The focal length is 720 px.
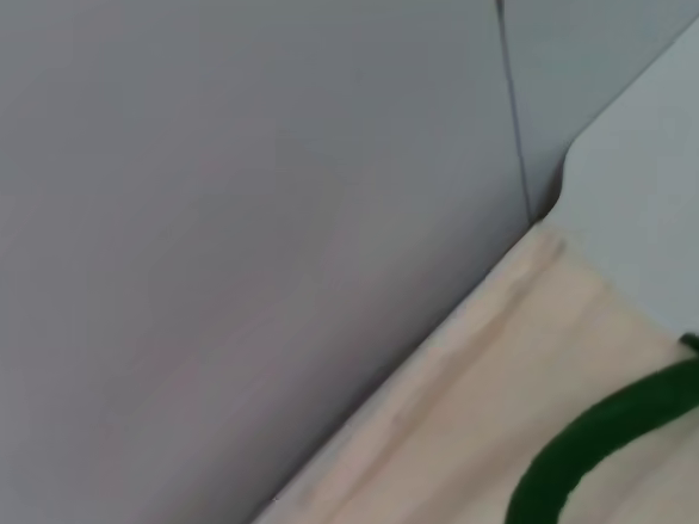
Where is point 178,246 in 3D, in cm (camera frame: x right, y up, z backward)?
(-6.9, 0.6, -29.4)

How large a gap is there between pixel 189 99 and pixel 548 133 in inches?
9.20

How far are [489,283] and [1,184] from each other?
0.235 meters

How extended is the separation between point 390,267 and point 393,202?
0.129 feet

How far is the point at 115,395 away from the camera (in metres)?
0.305

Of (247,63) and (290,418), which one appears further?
(290,418)

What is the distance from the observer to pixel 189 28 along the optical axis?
10.12 inches

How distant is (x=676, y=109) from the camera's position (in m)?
0.432

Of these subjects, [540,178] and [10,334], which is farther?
[540,178]

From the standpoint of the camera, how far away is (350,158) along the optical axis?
1.093 feet

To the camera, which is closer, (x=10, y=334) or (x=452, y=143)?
(x=10, y=334)

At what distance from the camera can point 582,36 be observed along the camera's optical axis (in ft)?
1.327

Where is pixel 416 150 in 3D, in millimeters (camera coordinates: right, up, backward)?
(33, 55, -360)

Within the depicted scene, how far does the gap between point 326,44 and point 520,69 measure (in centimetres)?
13.1

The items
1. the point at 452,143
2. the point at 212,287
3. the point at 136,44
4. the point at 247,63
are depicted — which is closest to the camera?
the point at 136,44

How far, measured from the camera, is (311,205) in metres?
0.331

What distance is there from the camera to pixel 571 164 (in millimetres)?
429

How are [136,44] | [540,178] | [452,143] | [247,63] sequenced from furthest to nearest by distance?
1. [540,178]
2. [452,143]
3. [247,63]
4. [136,44]

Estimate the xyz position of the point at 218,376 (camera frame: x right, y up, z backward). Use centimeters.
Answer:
(-6.1, -5.3, -33.9)

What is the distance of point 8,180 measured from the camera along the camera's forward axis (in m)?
0.240

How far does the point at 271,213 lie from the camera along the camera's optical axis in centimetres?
31.7

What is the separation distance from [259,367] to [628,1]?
291 millimetres

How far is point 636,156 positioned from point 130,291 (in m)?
0.291
